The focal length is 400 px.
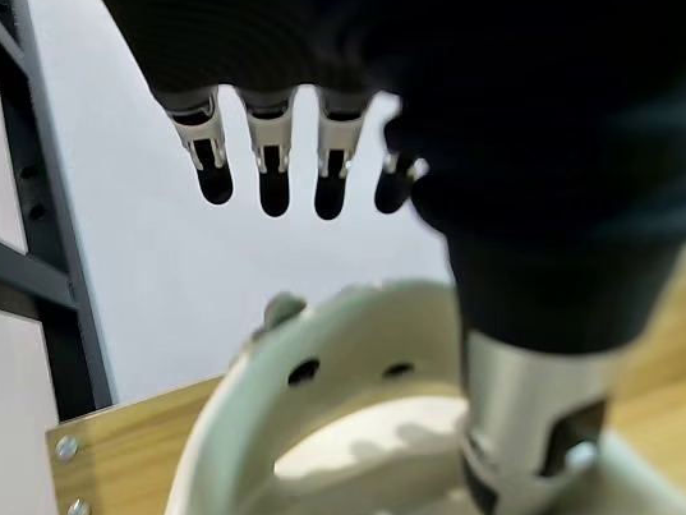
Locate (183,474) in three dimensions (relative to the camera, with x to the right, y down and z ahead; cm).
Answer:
(-5.0, 6.8, 11.6)

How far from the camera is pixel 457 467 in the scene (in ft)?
0.494

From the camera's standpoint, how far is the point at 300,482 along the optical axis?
152 millimetres

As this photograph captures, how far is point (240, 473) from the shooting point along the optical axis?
0.139 meters

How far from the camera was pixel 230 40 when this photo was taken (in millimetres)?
59

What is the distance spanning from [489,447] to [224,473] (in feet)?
0.274

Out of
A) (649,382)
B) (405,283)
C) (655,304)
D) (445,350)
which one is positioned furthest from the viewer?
(649,382)

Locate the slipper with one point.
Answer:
(334, 400)

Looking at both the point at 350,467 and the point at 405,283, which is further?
the point at 350,467

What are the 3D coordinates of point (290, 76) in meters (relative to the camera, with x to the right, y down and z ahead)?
(-0.008, -0.028, 0.065)

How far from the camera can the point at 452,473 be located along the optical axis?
15.0 centimetres

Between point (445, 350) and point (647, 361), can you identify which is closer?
point (445, 350)

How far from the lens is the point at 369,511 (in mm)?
146

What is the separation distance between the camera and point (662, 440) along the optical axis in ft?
0.554

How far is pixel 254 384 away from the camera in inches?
3.74

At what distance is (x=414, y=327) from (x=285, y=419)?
0.058m

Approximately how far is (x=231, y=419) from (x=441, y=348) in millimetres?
87
